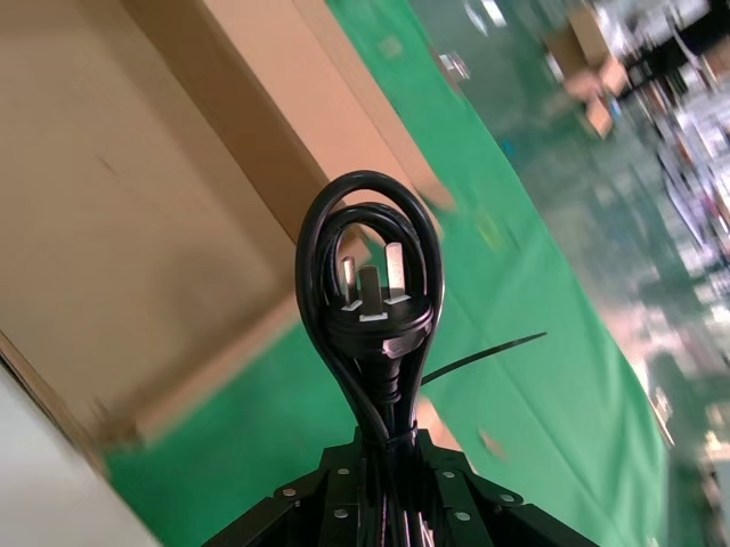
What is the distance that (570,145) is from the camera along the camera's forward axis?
3809mm

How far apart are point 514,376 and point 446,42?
2812 mm

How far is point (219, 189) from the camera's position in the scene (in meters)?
0.296

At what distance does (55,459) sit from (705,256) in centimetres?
715.1

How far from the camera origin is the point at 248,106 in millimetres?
290

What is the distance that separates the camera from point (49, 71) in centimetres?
24.6

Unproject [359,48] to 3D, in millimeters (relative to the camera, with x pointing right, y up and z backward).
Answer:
(-8, 243, -474)

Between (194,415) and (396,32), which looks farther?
(396,32)

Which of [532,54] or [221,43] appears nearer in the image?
[221,43]

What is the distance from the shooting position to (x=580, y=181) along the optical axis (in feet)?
12.021

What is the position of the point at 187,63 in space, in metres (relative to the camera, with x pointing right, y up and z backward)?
(-0.119, 0.142, -0.294)

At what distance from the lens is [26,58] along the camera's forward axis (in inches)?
9.47

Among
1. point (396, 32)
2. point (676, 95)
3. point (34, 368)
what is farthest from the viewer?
point (676, 95)

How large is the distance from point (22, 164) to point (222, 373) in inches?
5.79

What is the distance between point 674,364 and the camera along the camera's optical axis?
12.287 ft

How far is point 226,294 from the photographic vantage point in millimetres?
272

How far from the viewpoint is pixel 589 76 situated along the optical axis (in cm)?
356.2

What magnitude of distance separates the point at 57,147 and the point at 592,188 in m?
4.200

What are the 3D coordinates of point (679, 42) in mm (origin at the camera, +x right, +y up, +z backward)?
(2856, 2143, -4049)

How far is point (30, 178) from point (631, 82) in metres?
5.436

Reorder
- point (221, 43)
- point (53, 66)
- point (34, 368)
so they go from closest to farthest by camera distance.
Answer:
point (34, 368) < point (53, 66) < point (221, 43)

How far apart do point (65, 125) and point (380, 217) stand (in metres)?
0.214

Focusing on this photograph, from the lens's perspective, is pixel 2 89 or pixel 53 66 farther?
pixel 53 66
